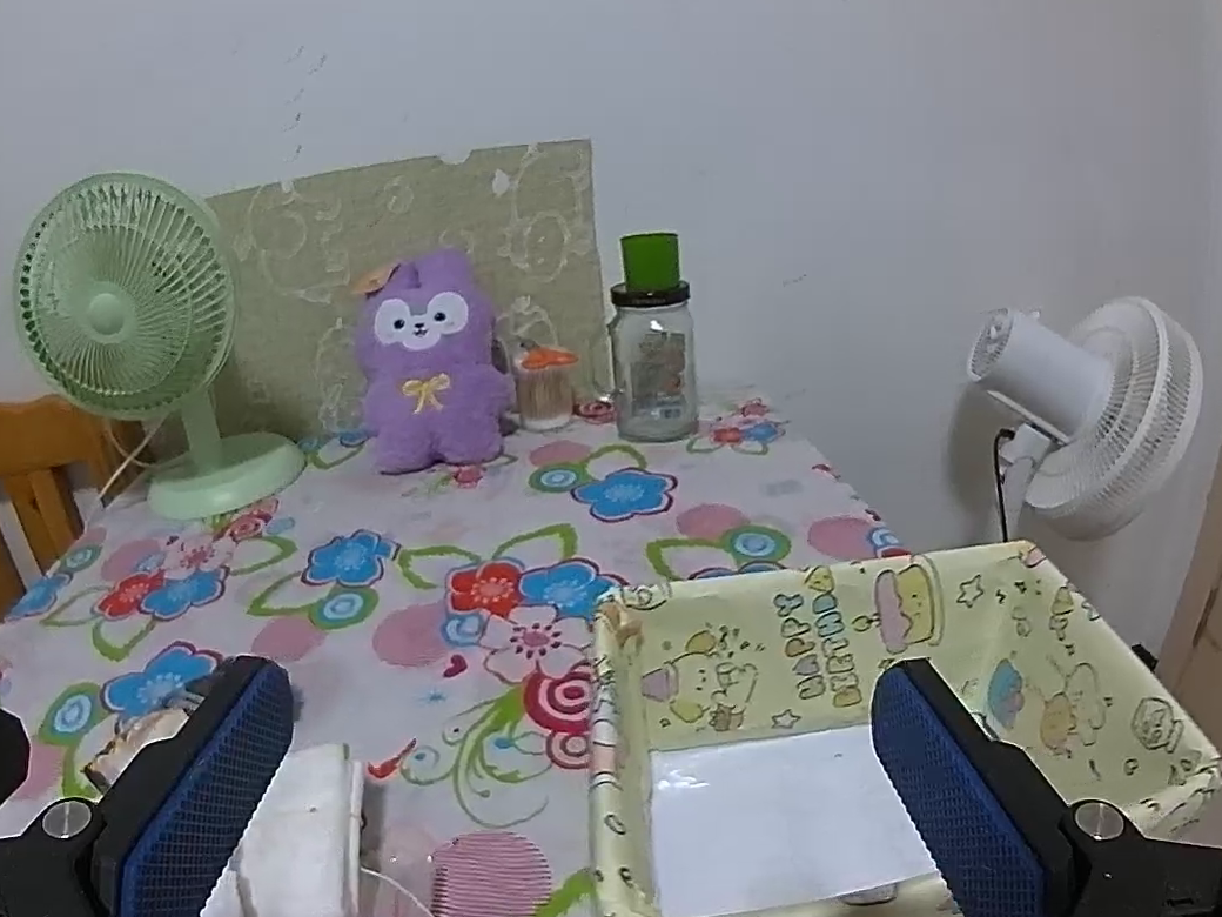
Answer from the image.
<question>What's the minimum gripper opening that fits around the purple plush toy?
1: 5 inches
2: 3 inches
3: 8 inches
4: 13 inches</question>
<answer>1: 5 inches</answer>
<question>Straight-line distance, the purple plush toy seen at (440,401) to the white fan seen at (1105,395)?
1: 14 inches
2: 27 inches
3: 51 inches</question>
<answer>2: 27 inches</answer>
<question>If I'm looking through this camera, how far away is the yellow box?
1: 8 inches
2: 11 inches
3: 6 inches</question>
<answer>2: 11 inches</answer>
